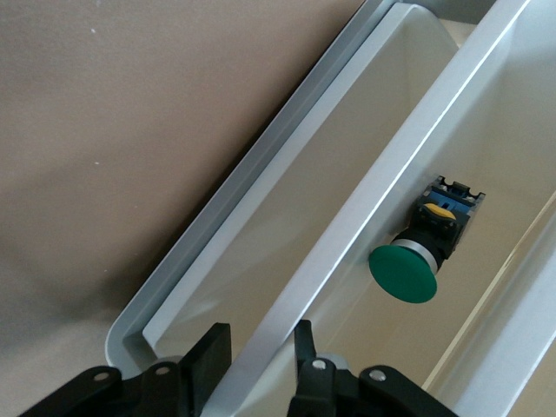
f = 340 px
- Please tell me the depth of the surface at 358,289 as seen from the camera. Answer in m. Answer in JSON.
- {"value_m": 0.216}
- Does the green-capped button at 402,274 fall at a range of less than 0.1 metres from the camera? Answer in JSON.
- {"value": false}
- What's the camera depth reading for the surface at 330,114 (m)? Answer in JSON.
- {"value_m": 0.188}
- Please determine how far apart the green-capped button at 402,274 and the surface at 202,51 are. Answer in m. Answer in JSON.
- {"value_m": 0.150}
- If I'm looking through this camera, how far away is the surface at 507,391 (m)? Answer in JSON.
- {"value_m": 0.115}
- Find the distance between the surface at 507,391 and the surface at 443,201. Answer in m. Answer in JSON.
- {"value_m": 0.106}
